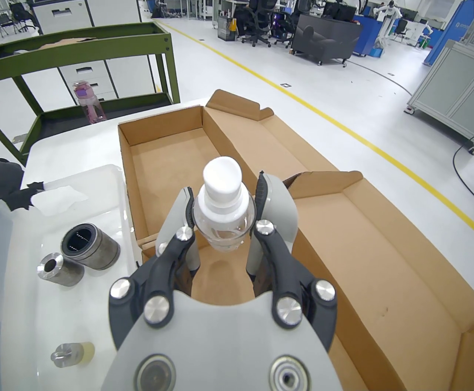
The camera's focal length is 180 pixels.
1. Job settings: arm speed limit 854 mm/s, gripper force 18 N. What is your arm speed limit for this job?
854 mm/s
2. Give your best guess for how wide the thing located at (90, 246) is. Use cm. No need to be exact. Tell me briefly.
Something like 6 centimeters.
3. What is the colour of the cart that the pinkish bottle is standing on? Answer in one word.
Green
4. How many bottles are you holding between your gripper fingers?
I am holding one bottle.
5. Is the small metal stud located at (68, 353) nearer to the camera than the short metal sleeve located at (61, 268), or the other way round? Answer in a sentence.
That would be the small metal stud.
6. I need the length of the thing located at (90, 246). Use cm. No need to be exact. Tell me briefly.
around 8 centimeters
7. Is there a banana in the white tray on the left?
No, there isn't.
